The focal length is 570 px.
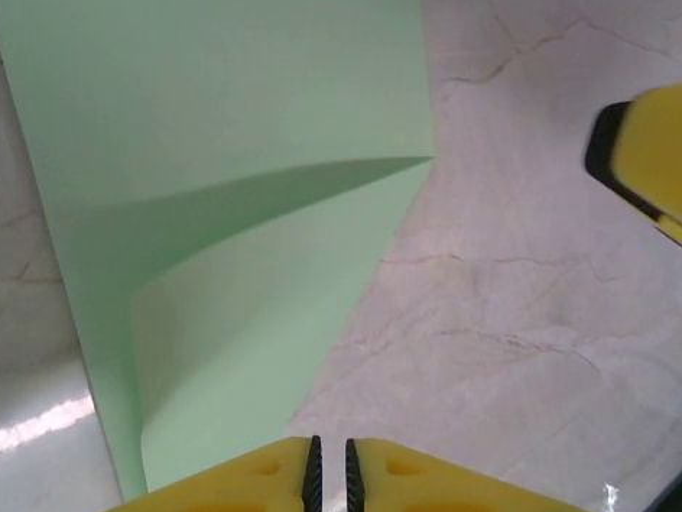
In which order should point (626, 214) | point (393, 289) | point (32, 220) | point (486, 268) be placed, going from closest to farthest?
point (32, 220), point (393, 289), point (486, 268), point (626, 214)

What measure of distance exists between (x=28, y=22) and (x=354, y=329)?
10.2 cm

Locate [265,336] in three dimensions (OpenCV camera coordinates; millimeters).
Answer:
(-18, 19, 137)

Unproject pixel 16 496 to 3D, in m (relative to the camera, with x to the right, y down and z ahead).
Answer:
(-0.063, 0.047, 0.109)

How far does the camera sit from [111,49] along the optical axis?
104 millimetres

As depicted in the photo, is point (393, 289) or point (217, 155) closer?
point (217, 155)

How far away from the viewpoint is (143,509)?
66 millimetres

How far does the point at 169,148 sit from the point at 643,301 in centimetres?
22.7

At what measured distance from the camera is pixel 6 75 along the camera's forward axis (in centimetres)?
9.5

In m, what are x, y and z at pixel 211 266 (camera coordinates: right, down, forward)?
(-0.029, 0.002, 0.125)

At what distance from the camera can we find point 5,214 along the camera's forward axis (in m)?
0.10

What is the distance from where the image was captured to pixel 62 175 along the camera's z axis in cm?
10.3

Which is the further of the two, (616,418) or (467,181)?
(616,418)

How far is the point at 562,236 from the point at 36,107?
17.3cm

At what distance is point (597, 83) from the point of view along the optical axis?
201 mm

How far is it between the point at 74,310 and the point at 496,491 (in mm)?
83

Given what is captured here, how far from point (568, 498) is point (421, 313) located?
0.14 m

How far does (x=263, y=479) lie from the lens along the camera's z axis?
0.07 metres

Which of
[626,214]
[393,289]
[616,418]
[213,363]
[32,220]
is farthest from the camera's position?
[616,418]

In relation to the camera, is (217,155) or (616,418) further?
(616,418)

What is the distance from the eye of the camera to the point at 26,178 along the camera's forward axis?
0.10 m

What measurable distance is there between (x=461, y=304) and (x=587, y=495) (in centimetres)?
14.3

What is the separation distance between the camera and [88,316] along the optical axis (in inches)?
4.36
